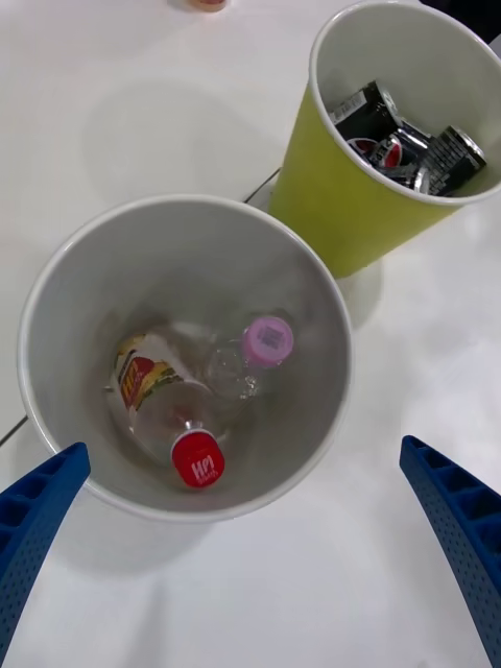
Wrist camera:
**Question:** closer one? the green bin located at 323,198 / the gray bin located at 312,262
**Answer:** Closer: the gray bin

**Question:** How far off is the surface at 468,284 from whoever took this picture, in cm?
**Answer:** I'd say 59.6 cm.

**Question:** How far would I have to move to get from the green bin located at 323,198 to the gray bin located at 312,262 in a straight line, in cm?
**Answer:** I get 11.2 cm.

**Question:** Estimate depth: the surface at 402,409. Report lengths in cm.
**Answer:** Its depth is about 52.5 cm.

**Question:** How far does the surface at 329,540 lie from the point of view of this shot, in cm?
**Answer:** It's 46.5 cm away.

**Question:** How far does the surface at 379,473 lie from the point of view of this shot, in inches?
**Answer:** It's 19.6 in away.

